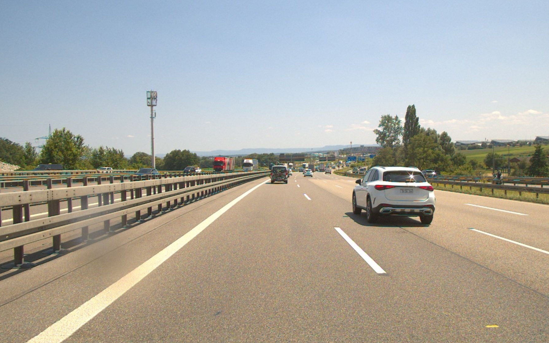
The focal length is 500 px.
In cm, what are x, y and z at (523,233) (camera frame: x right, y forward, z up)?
(636, 1260, -150)

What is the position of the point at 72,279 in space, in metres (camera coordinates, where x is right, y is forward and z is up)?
(-2.82, 7.01, -1.44)

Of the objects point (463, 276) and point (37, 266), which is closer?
point (463, 276)

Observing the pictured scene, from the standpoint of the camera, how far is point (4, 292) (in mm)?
6275

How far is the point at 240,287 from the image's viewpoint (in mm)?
6474

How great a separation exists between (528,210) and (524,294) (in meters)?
15.6

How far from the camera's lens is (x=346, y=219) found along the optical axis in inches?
611

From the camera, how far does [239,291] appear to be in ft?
20.6

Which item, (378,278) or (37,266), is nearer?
(378,278)

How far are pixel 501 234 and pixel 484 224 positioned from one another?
2.43 meters

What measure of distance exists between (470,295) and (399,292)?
88 centimetres

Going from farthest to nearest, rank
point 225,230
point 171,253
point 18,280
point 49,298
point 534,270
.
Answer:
point 225,230 > point 171,253 > point 534,270 > point 18,280 > point 49,298

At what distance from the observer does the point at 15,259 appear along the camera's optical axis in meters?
8.60

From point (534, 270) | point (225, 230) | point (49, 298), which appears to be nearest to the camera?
point (49, 298)

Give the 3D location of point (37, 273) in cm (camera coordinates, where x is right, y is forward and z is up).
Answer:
(-351, 747, -145)

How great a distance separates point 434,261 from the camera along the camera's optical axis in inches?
337

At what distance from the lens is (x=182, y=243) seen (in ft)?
34.2

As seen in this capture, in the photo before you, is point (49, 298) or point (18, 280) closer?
point (49, 298)

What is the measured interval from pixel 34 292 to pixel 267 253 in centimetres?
410

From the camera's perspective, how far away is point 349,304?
18.6 ft

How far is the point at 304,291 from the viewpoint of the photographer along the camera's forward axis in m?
6.31

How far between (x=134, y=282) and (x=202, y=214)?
993 cm

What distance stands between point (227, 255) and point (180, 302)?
10.5ft
